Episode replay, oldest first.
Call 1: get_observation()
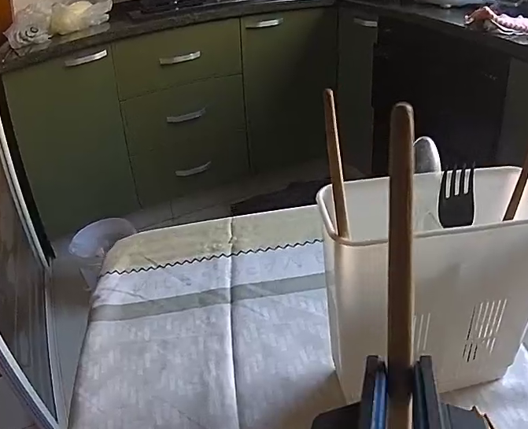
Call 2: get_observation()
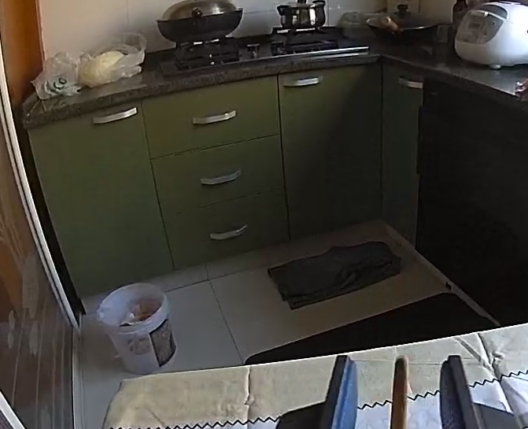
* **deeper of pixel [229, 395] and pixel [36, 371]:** pixel [36, 371]
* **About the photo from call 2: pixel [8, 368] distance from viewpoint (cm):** 92.4
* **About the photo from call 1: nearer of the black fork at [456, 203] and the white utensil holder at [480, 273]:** white utensil holder
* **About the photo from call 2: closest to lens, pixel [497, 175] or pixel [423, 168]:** pixel [497, 175]
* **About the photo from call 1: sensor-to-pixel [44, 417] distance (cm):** 98.9
